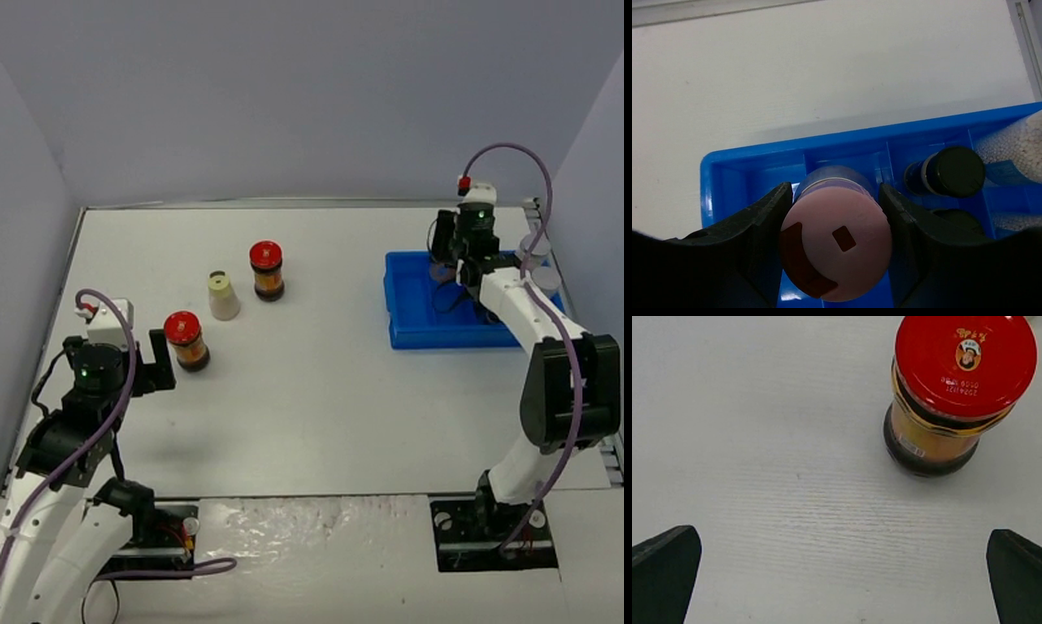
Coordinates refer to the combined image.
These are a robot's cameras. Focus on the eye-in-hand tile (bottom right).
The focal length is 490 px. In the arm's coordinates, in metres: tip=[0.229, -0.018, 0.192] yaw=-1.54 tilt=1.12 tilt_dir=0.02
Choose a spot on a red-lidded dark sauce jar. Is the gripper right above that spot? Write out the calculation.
Red-lidded dark sauce jar: pixel (963, 354)
Where the gripper would land: (850, 572)
Gap right in the image: about 0.052 m
Gap up in the image: about 0.088 m
Image right, in the arm's axes = (cos(yaw), sin(yaw)) = (cos(-1.54), sin(-1.54)) = (0.031, -1.000)
Image up, in the arm's axes = (-sin(yaw), cos(yaw)) = (1.000, 0.031)
Move = gap right * image right + gap up * image up = 0.052 * (0.031, -1.000) + 0.088 * (1.000, 0.031) = (0.090, -0.049) m
Target = tip + move = (0.229, -0.018) + (0.090, -0.049) = (0.319, -0.067) m
Length of the move = sqrt(0.090^2 + (-0.049)^2) = 0.102 m
Lined up (within 0.02 m)? 0.102 >= 0.02, so no
